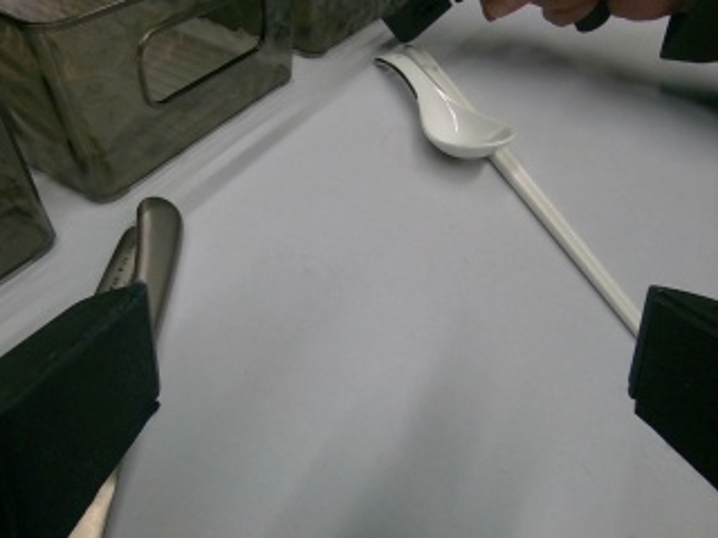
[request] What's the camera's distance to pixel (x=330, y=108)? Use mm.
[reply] Approx. 282 millimetres.
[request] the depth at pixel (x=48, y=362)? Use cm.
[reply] Approx. 6.1 centimetres.
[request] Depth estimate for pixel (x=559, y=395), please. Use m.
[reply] Approx. 0.177 metres.
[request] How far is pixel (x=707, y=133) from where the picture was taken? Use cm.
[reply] Approx. 31.8 centimetres.
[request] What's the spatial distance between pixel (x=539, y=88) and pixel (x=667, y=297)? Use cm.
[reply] Approx. 29.1 centimetres.
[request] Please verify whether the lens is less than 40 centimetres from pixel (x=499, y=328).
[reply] Yes.
